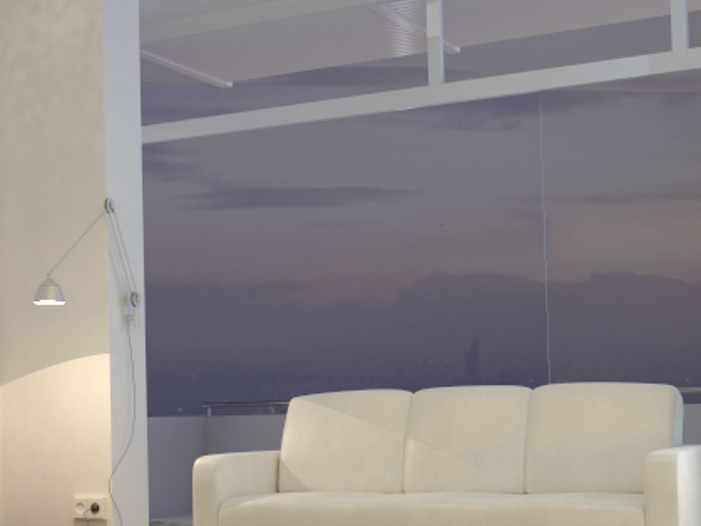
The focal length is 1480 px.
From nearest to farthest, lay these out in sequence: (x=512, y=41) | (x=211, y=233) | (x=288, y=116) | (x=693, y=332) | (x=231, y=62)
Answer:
(x=693, y=332), (x=288, y=116), (x=231, y=62), (x=211, y=233), (x=512, y=41)

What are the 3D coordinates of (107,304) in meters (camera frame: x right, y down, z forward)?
(-1.26, 0.21, 7.61)

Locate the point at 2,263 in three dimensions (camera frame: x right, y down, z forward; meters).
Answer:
(-1.88, 0.00, 7.91)

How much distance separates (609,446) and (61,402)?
2.89m

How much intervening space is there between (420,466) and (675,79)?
11.4ft

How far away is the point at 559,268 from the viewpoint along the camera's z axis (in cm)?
933

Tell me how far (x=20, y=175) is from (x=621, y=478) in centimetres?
356

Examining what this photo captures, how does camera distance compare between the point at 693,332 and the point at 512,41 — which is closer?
the point at 693,332

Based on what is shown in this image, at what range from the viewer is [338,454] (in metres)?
6.99

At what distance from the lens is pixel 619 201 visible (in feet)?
30.2

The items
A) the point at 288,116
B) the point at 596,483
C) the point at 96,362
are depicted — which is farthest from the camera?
the point at 288,116

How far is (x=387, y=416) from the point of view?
6.98 metres

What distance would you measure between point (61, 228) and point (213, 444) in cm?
408

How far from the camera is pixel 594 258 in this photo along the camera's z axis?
9250 mm

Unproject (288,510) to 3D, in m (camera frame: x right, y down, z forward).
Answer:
(-0.27, 1.08, 6.44)

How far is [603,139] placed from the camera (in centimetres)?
930

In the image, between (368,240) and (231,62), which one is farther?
(368,240)

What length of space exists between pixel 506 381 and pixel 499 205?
1.76 m

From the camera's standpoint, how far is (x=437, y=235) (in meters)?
14.9

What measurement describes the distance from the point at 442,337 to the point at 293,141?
2.42m

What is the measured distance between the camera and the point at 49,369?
25.4ft

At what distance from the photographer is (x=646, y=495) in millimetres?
5826

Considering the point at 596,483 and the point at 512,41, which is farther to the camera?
the point at 512,41
